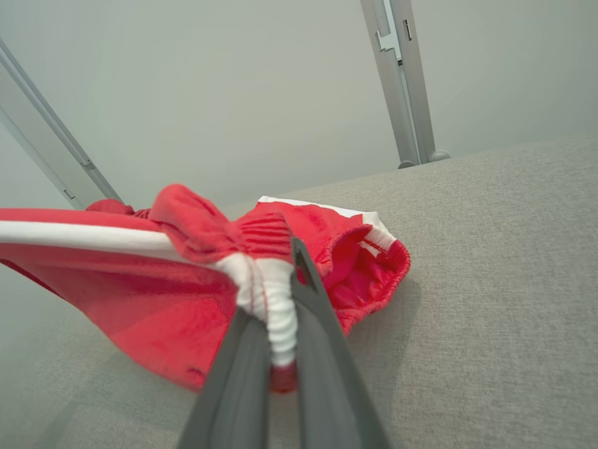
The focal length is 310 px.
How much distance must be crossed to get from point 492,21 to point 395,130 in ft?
0.76

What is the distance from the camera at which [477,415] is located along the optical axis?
165 mm

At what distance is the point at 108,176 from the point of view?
101.6 cm

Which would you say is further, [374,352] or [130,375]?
[130,375]

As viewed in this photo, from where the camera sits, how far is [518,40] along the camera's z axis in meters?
0.52

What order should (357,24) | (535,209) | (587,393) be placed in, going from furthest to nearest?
(357,24)
(535,209)
(587,393)

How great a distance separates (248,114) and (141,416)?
65.1 centimetres

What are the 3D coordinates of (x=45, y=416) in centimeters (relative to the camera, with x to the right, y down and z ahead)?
(-25.7, 19.6, 28.2)

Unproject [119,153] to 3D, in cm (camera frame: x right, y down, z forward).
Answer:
(-57.5, -22.8, 93.7)

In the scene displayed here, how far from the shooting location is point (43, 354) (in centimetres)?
36.9

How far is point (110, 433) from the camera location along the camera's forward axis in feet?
0.78

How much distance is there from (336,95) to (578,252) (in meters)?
0.53

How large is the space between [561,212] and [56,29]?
109.4 centimetres

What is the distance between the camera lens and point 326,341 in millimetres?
67

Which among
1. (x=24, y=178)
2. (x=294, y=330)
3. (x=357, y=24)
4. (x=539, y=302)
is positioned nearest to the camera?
(x=294, y=330)

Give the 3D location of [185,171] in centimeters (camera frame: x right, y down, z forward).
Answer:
(-34.0, -15.9, 90.0)

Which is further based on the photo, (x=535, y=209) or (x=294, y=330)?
(x=535, y=209)

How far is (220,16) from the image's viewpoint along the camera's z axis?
2.018 ft

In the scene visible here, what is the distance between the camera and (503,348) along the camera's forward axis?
185 millimetres

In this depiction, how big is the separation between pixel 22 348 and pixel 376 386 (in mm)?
506

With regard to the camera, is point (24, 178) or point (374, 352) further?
point (24, 178)

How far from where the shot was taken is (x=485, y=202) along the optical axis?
29.1cm

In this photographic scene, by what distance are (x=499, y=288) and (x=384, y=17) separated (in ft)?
1.75
